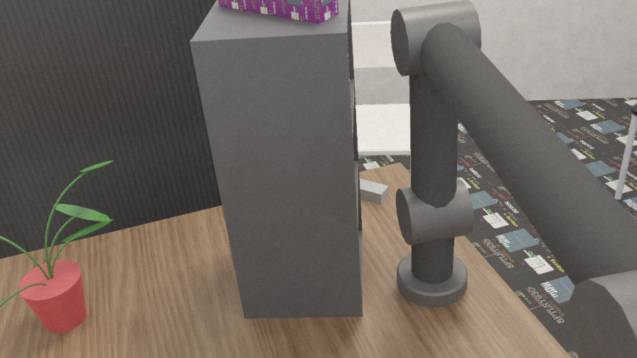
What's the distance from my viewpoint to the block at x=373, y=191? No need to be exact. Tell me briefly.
The camera is 141 centimeters from the block at x=373, y=191.

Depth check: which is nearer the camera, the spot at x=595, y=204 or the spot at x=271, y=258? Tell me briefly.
Closer: the spot at x=595, y=204

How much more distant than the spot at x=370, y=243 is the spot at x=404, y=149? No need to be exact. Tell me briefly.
The gap is 122 centimeters.

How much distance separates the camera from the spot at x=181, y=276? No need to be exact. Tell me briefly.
About 126 centimeters.

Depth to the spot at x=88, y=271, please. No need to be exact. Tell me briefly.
Approximately 129 centimeters.

